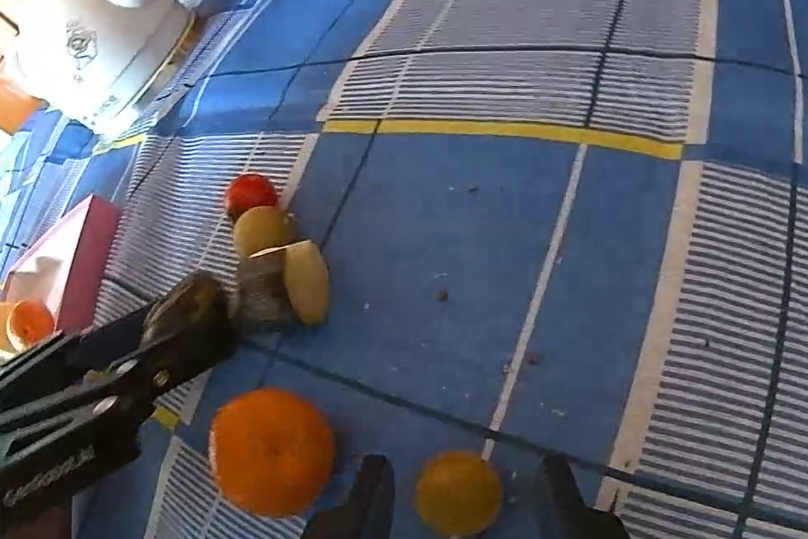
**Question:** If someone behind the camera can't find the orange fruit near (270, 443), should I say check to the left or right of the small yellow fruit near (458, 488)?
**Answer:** left

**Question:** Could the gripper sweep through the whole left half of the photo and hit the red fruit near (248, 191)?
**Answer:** yes

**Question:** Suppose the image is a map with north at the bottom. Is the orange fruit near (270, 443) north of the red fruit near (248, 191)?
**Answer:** yes

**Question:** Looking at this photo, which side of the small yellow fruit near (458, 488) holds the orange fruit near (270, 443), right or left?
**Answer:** left

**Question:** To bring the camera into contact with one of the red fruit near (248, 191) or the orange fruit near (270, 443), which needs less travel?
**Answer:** the orange fruit

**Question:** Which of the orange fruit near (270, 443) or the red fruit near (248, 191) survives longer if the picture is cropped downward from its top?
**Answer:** the orange fruit

